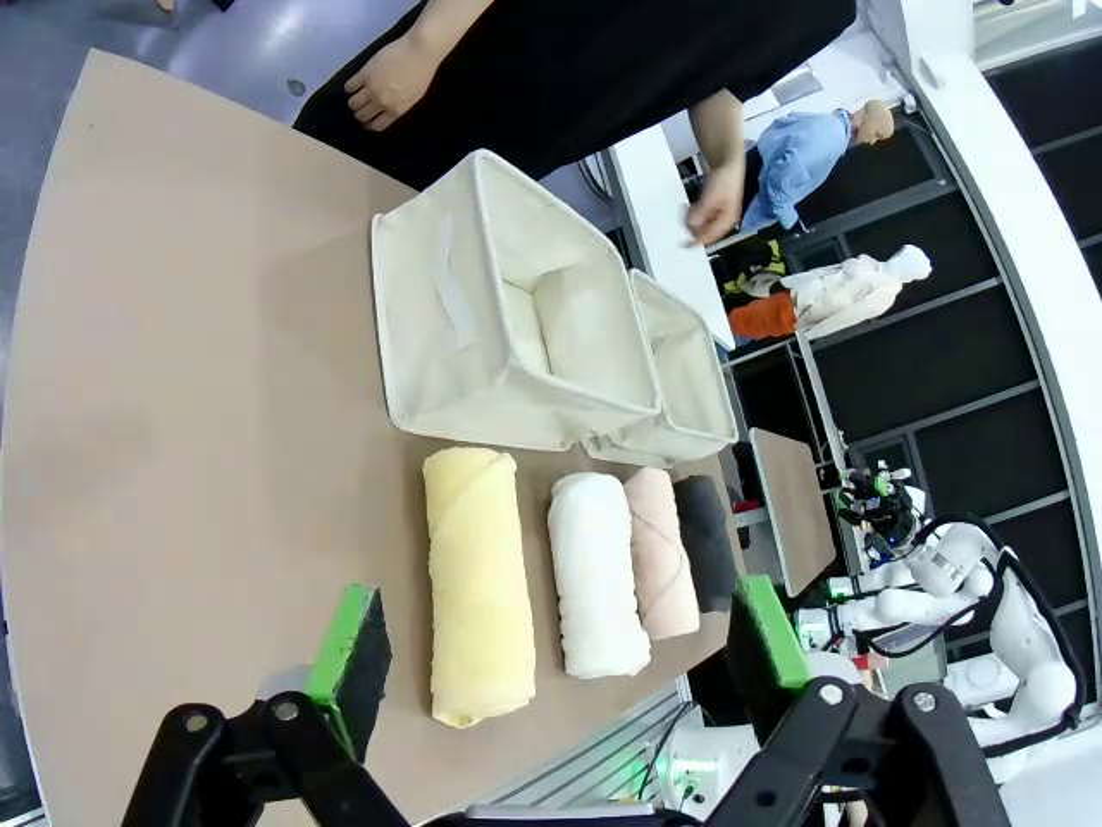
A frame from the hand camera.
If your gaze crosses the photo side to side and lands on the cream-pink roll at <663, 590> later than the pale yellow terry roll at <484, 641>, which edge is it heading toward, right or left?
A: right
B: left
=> A
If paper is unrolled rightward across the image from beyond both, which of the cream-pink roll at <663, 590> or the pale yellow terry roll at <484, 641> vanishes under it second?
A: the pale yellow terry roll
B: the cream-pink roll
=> B
